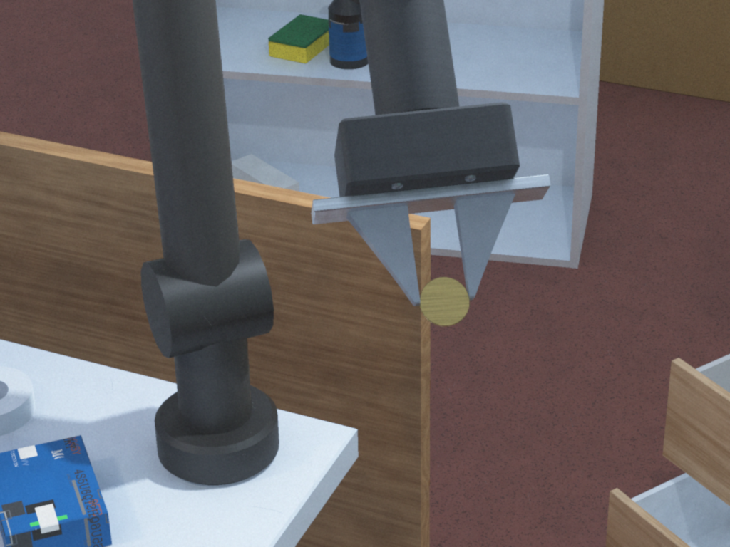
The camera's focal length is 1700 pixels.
the coin @ column 444, row 301 distance from lens: 0.78 meters
straight-line distance the surface at column 230, row 316 to the coin @ column 444, row 301: 0.41 meters
the surface at column 13, row 411 distance to camera: 1.29 meters
further back: the surface at column 230, row 316 or the surface at column 168, row 375: The surface at column 168, row 375
sensor-to-surface at column 242, row 218 distance: 1.37 meters
camera range to the surface at column 86, row 459: 1.22 meters
